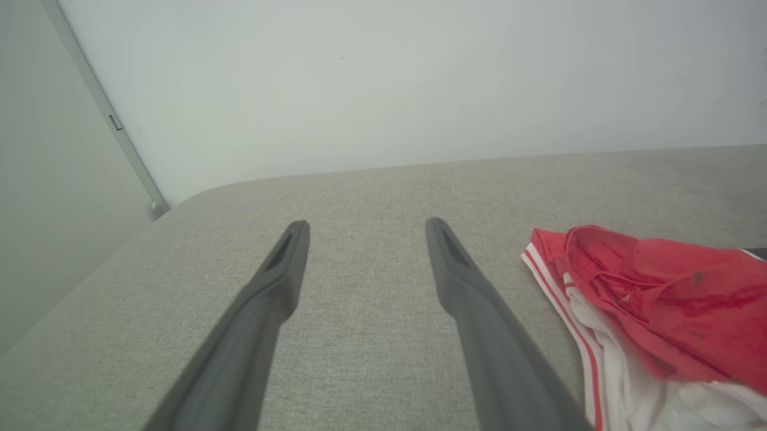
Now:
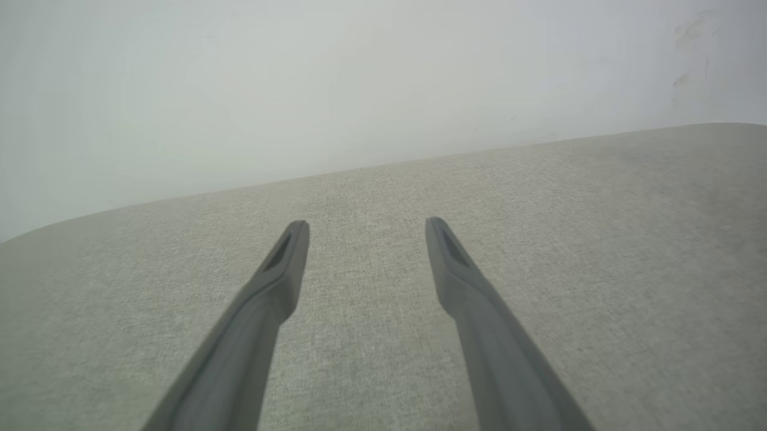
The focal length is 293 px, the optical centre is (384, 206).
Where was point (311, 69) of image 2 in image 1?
[415, 82]
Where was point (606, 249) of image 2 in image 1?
[631, 222]
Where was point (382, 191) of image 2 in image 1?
[469, 176]
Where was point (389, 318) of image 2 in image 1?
[477, 243]
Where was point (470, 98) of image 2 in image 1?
[546, 109]
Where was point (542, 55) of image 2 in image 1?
[617, 74]
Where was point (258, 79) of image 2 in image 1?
[374, 89]
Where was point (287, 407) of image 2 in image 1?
[422, 273]
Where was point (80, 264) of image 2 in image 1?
[274, 205]
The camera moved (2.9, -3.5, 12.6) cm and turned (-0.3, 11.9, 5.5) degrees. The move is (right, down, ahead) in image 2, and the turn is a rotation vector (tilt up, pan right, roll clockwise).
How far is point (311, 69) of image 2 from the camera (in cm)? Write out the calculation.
Match in image 1: (415, 82)
Lens distortion: small
Without the rotation = (415, 82) rotated by (0.3, -11.9, -5.5) degrees = (342, 80)
Parallax in x = 342 − 311 = 31 px
Pixels from centre = 342 − 384 = -42 px
Depth = (focal length × move right − pixels from centre × move ahead) ÷ parallax = (293 × 2.9 − (-42) × 12.6) ÷ 31 = (849.7 − (-529.2)) ÷ 31 = 1378.9 ÷ 31 = 44.5 cm
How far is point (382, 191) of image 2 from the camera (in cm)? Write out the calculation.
Match in image 1: (469, 176)
Lens distortion: small
Without the rotation = (469, 176) rotated by (0.3, -11.9, -5.5) degrees = (403, 171)
Parallax in x = 403 − 382 = 21 px
Pixels from centre = 403 − 384 = 19 px
Depth = (focal length × move right − pixels from centre × move ahead) ÷ parallax = (293 × 2.9 − 19 × 12.6) ÷ 21 = (849.7 − 239.4) ÷ 21 = 610.3 ÷ 21 = 29.1 cm
